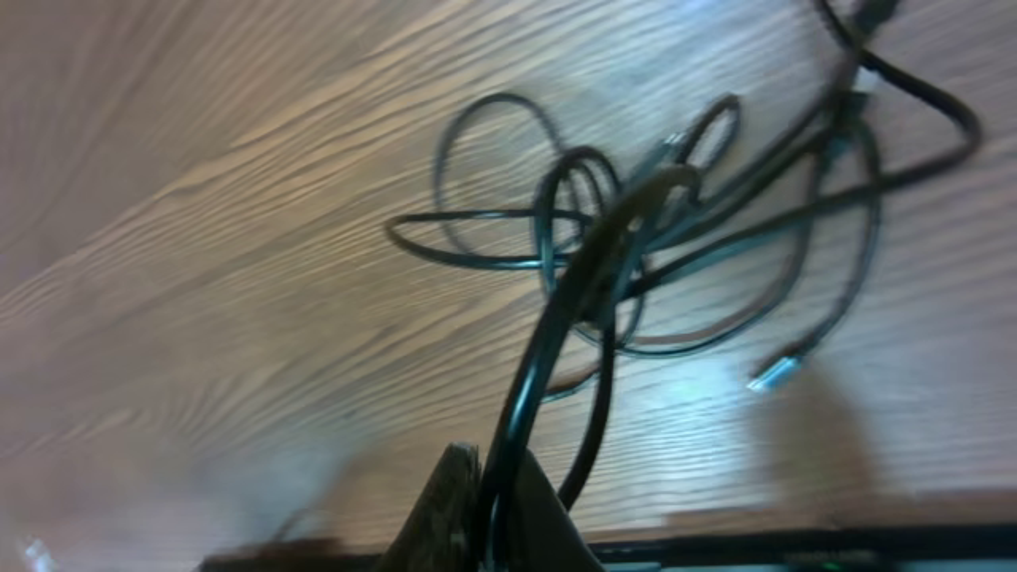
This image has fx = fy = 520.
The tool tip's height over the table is 0.215 m.
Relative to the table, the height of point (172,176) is 0.000 m.
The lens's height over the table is 0.284 m.
